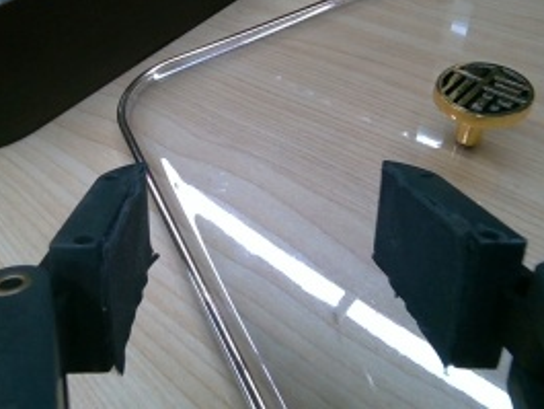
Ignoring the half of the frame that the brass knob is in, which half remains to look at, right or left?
left
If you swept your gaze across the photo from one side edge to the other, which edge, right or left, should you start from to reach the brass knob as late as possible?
left
